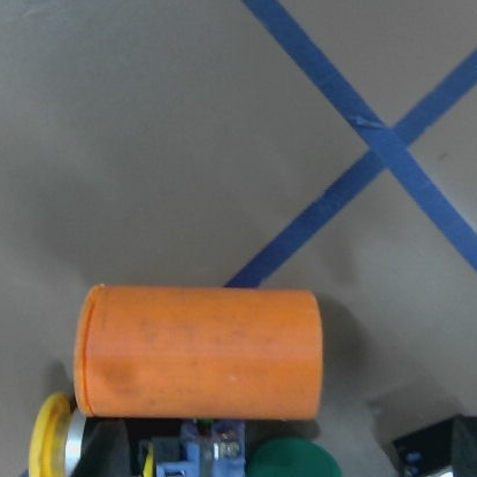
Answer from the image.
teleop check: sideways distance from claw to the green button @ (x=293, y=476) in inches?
0.2 inches right
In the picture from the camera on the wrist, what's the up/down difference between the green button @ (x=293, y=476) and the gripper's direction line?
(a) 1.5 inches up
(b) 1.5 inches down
b
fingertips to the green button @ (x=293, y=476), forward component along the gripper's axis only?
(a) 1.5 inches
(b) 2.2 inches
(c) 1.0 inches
a
